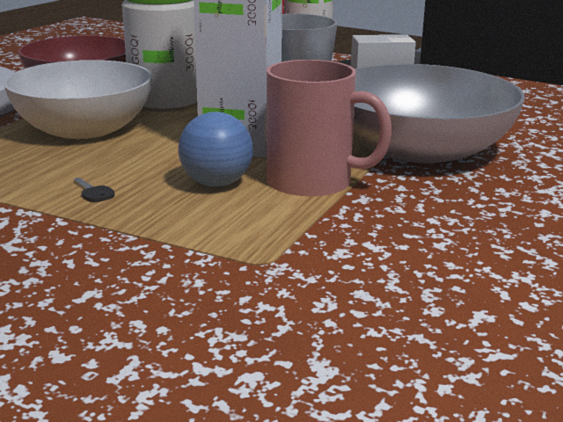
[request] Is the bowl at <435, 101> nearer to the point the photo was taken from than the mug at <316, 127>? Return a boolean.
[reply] False
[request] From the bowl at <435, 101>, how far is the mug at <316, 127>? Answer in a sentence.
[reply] The estimated distance from the mug at <316, 127> to the bowl at <435, 101> is 24.8 cm.
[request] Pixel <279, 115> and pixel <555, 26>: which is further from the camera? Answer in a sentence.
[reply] Comparing pixel <279, 115> with pixel <555, 26>, the object at greater depth is pixel <555, 26>.
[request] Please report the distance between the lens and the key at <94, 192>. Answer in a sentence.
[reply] The estimated depth of the key at <94, 192> from the camera is 69.2 cm.
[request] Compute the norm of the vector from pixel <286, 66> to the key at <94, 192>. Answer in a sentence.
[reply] Measured point to point, pixel <286, 66> and the key at <94, 192> are 20.5 cm apart.
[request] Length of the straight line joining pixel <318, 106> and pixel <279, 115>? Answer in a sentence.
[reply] As the crow flies, pixel <318, 106> to pixel <279, 115> is 3.7 cm.
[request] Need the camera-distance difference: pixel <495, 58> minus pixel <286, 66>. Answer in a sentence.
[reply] The offset in depth of pixel <495, 58> relative to pixel <286, 66> is 175.5 cm.
